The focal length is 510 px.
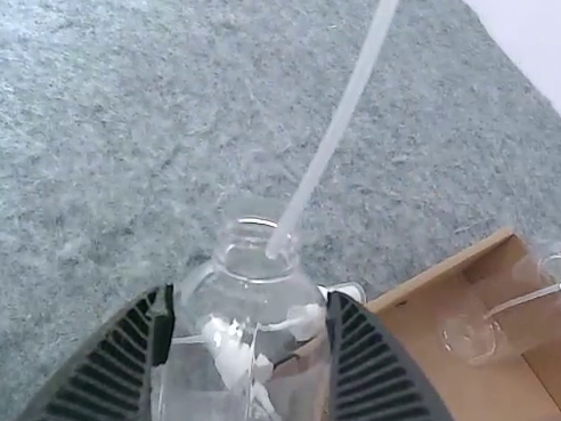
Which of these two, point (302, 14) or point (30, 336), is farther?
point (302, 14)

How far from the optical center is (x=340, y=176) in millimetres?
335

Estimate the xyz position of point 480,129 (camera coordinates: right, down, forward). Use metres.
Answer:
(0.150, -0.061, 0.388)

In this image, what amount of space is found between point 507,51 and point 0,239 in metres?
0.418

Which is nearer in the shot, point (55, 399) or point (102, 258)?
point (55, 399)

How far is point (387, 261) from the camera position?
1.028ft

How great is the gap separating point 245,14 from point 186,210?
173 mm

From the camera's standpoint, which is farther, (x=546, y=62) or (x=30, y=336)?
(x=546, y=62)

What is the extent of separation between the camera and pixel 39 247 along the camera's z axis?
26.0 centimetres

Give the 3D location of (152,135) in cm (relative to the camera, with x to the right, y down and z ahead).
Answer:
(-7.8, -4.6, 31.3)

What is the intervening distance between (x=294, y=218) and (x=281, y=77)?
116mm

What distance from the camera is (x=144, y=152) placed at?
0.305 meters

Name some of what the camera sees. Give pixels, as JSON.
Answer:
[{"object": "tube", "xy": [347, 107]}, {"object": "clear bottle", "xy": [245, 251]}]

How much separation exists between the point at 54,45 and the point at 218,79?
0.342ft

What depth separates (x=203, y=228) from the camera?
29.1 centimetres

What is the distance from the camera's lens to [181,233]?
0.285m

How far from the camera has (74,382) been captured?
91mm

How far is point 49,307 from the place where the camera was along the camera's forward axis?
24.7 cm
